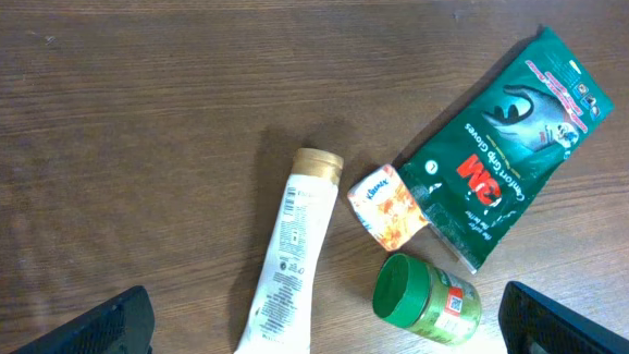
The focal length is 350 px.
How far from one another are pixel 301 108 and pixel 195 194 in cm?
13.8

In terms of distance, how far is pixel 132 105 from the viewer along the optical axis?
33.8 cm

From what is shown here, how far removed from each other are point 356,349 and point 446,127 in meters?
0.257

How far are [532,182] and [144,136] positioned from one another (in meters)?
0.424

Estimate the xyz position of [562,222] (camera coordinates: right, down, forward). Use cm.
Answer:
(30.9, 5.7, 42.5)

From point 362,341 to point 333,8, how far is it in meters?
0.359

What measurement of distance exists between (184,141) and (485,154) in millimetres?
323

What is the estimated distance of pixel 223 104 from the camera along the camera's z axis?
35.6cm

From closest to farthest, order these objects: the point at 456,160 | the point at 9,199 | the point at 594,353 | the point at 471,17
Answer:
1. the point at 594,353
2. the point at 9,199
3. the point at 456,160
4. the point at 471,17

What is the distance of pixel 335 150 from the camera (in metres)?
0.375

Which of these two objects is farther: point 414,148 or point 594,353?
point 414,148

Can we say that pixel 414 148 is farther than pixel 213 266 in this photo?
Yes

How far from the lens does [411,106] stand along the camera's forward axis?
39.9 centimetres

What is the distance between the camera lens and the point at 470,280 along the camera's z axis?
15.41 inches

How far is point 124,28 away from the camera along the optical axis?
1.128 feet

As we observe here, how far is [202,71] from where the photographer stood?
0.355 meters

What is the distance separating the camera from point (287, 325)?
30.4 centimetres

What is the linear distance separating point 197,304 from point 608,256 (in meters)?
0.500

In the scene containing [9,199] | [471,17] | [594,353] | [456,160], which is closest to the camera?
[594,353]

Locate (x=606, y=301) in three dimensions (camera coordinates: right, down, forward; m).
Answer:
(0.371, 0.157, 0.428)

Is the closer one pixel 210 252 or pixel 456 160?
pixel 210 252

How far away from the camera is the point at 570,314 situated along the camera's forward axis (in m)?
0.074

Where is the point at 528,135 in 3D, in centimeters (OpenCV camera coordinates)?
(25.4, -4.9, 40.7)
